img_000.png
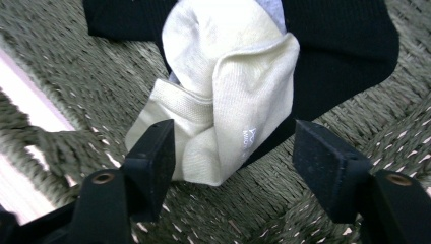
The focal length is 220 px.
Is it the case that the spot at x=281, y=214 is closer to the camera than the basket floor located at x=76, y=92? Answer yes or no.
No
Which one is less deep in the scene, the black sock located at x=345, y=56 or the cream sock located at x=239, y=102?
cream sock
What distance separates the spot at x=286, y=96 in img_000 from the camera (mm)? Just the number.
156
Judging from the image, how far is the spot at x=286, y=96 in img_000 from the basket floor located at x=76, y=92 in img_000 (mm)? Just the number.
150
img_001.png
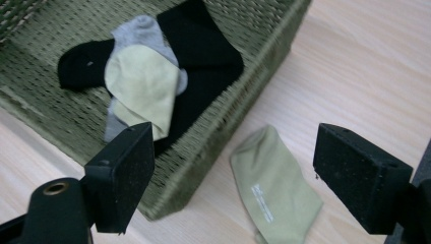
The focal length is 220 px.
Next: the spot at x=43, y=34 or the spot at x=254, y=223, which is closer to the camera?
spot at x=254, y=223
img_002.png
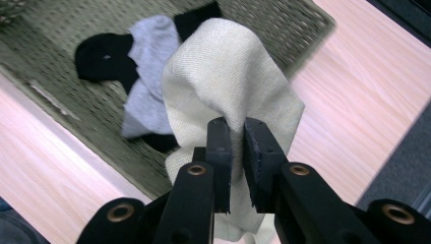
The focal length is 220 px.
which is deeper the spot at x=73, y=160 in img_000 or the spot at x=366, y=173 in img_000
spot at x=73, y=160 in img_000
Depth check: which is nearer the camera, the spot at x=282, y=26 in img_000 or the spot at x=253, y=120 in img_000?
spot at x=253, y=120 in img_000
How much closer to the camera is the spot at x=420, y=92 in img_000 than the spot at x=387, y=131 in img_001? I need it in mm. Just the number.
99
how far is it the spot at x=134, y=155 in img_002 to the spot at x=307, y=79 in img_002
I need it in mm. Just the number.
282
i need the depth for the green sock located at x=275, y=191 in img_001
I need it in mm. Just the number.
258
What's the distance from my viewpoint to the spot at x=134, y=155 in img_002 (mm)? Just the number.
305
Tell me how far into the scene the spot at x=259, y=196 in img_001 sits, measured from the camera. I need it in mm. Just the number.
257
